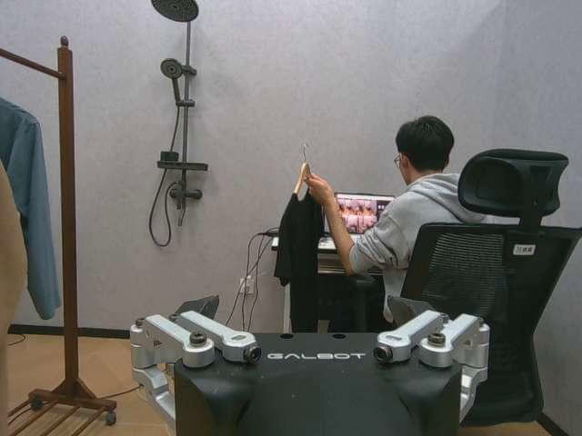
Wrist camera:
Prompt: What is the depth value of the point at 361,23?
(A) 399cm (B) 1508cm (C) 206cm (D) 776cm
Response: C

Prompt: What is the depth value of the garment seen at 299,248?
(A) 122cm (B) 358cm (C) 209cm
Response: A

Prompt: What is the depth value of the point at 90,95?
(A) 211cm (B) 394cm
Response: A

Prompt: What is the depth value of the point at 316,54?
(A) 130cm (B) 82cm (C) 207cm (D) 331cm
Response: C

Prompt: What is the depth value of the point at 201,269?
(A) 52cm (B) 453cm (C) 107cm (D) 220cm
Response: D

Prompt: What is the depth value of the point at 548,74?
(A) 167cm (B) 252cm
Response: A

